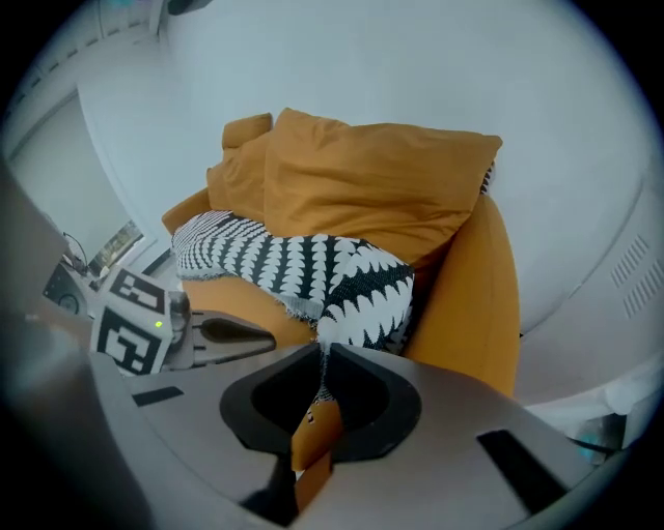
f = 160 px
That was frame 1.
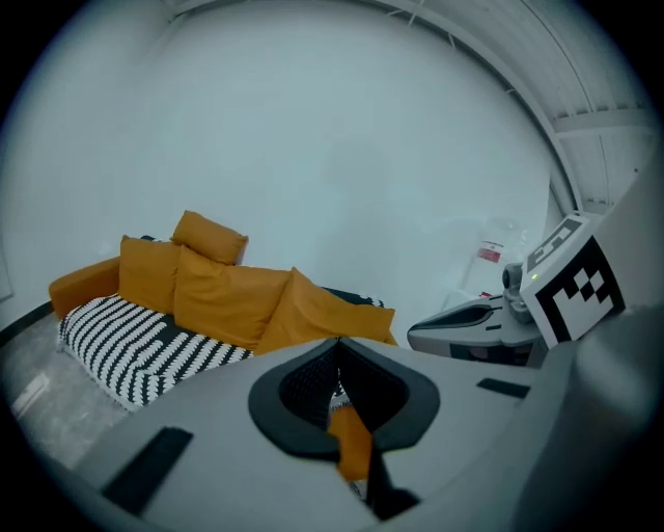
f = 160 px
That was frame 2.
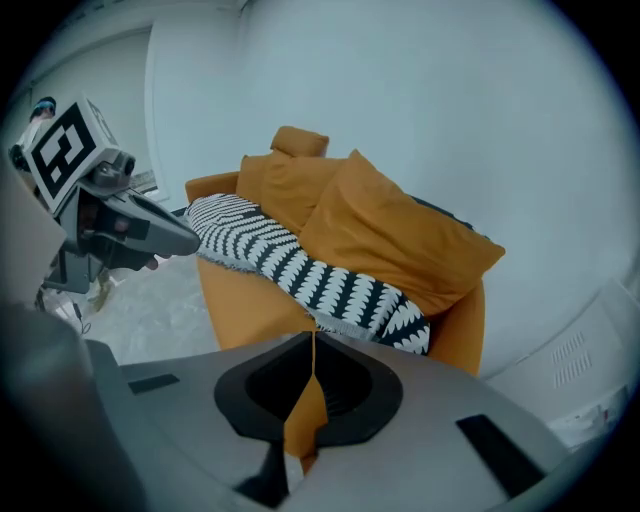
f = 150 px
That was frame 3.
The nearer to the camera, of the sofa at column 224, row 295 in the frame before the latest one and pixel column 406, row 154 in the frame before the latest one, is the sofa at column 224, row 295 in the frame before the latest one.
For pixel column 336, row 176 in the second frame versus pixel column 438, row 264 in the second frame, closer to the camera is pixel column 336, row 176 in the second frame.
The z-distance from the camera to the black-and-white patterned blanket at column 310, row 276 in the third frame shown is 40 cm.
